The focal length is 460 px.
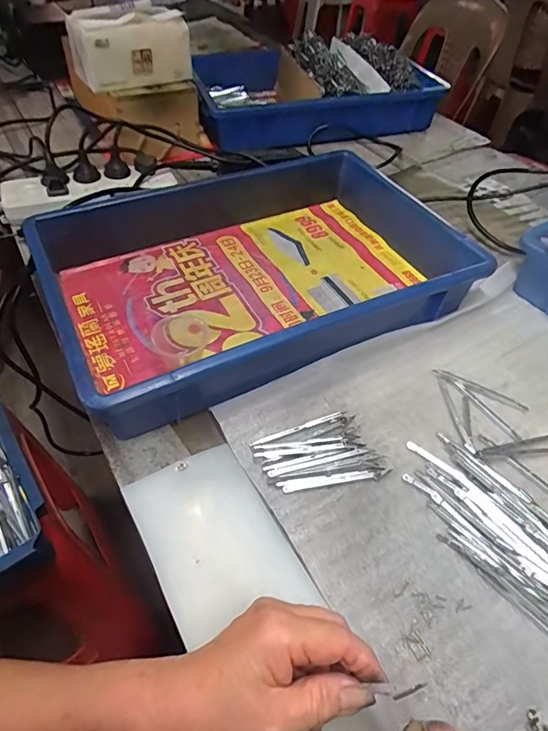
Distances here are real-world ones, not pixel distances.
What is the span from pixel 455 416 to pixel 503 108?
1.69 metres

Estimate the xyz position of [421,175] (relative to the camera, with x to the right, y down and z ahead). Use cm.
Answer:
(23.7, -30.6, 74.4)

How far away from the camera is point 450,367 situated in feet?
1.57

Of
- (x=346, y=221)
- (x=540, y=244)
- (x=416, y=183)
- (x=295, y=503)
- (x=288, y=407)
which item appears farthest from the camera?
(x=416, y=183)

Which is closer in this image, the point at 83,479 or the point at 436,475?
the point at 436,475

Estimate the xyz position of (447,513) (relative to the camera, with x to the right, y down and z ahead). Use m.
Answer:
(0.139, 0.118, 0.371)

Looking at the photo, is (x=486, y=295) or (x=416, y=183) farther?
(x=416, y=183)

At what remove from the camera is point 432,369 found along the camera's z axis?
47.3 centimetres

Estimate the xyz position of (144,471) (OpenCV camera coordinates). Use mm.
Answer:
(-108, 87, 384)

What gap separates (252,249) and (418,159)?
0.37 m

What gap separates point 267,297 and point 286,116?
399 millimetres

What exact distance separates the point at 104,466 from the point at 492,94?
1772mm

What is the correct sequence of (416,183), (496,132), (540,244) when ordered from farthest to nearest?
(496,132) > (416,183) > (540,244)

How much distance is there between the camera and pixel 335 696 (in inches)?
9.39

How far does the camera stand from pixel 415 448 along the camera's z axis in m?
0.41

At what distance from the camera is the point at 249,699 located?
221 millimetres

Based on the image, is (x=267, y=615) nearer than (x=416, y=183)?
Yes

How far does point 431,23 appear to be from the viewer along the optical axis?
43.36 inches

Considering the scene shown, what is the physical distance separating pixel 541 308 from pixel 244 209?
1.252 feet

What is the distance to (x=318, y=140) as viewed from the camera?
2.562ft

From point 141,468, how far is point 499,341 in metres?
0.39

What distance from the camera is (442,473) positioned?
0.40 metres

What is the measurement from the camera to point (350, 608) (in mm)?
323
